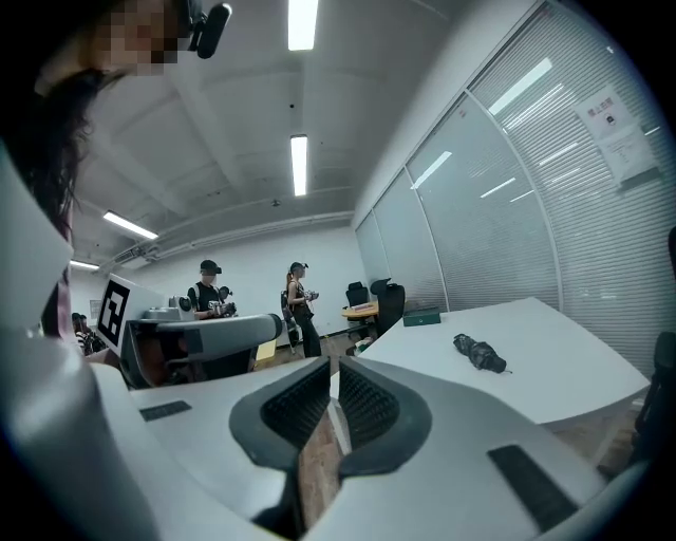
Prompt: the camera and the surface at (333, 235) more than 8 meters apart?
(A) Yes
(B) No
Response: B

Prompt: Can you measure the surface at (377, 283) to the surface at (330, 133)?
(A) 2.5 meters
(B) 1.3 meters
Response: A

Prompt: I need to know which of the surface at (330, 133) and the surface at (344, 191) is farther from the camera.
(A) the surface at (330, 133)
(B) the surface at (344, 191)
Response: B

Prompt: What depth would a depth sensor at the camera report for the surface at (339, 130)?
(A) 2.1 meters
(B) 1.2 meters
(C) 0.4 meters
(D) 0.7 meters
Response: A

